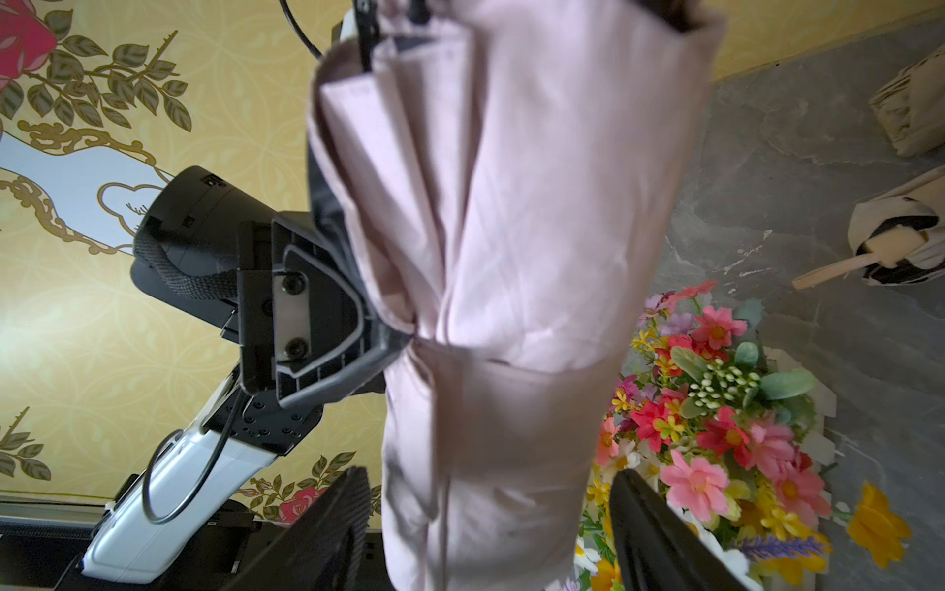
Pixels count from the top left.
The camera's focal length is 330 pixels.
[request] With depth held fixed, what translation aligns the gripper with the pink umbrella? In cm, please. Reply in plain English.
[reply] Jog 0.3 cm right and 8.4 cm up.
